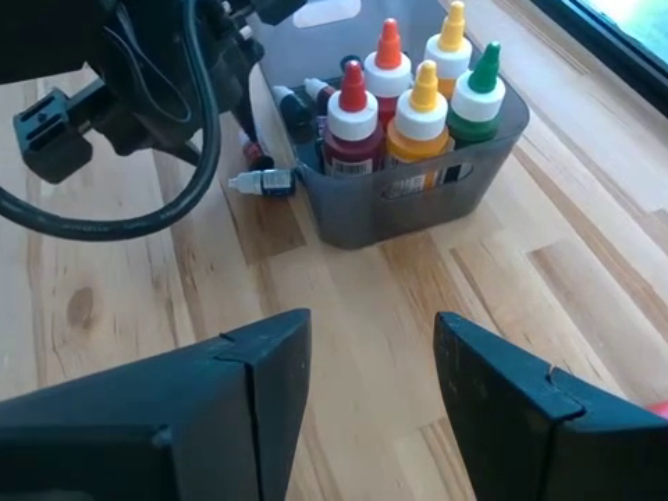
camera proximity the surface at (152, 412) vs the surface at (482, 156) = surface at (152, 412)
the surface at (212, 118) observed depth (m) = 0.191
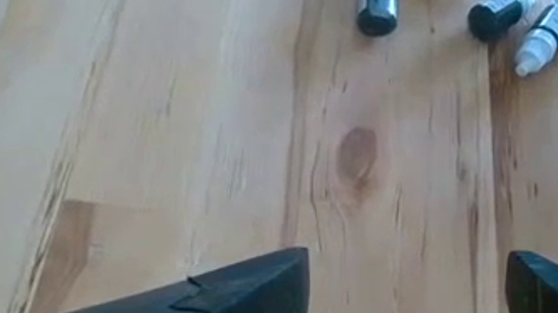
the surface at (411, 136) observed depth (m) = 0.244
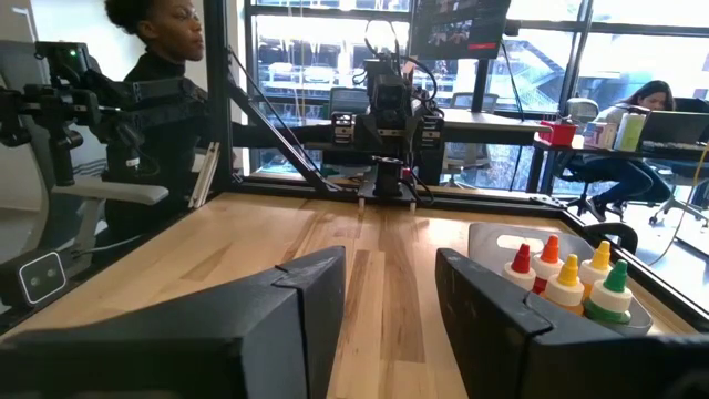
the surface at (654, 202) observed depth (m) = 2.635
